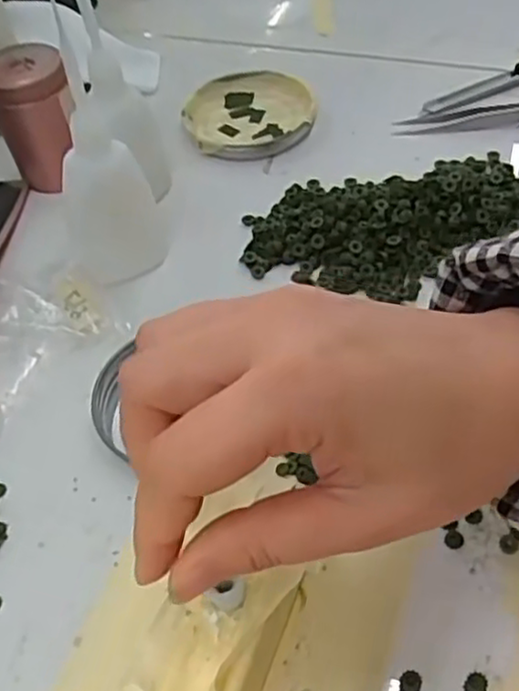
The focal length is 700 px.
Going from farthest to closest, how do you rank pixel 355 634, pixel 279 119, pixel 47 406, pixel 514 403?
pixel 279 119 > pixel 47 406 > pixel 355 634 > pixel 514 403

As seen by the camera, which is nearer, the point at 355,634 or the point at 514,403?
the point at 514,403

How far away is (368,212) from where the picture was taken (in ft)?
1.20

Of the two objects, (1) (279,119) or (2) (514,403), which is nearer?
(2) (514,403)

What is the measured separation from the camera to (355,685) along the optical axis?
0.23 m

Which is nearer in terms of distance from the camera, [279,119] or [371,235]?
[371,235]

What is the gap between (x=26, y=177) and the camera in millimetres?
430

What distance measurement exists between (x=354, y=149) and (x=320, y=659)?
0.32 meters

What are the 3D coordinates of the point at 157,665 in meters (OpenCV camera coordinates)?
(-0.031, 0.099, 0.210)

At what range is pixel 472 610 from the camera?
9.54 inches

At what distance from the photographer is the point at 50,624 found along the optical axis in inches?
10.11

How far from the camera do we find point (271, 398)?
16.8 cm

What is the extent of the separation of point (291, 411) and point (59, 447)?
17.3cm

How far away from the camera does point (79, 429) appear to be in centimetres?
31.4

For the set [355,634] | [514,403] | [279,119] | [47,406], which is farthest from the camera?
[279,119]

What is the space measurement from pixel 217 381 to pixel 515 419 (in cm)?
8.0

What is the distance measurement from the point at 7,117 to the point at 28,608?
10.37 inches

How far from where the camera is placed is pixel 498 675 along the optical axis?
0.23 meters

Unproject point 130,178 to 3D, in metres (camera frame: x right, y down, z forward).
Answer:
(-0.060, -0.077, 0.349)

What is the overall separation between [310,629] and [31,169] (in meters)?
0.31

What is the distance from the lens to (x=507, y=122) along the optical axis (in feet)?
1.40

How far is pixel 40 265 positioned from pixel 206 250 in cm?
8.6

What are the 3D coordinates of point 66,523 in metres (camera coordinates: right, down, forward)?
(-0.078, 0.073, 0.286)
